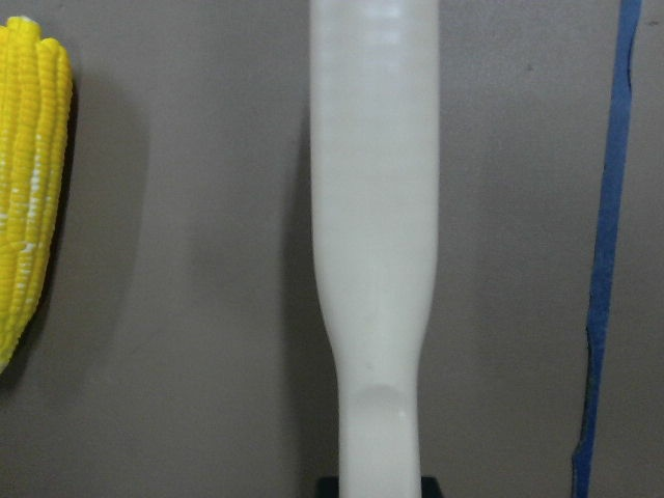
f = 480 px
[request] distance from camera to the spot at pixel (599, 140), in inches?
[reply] approximately 9.6 inches
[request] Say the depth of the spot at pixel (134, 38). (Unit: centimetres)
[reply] approximately 28.0 centimetres
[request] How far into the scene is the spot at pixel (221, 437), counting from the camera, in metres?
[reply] approximately 0.266 metres
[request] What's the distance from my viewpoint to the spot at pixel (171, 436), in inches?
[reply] approximately 10.6 inches
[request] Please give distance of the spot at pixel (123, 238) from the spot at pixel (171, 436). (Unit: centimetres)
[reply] approximately 11.6 centimetres
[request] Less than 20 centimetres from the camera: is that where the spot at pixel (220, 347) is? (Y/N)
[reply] N
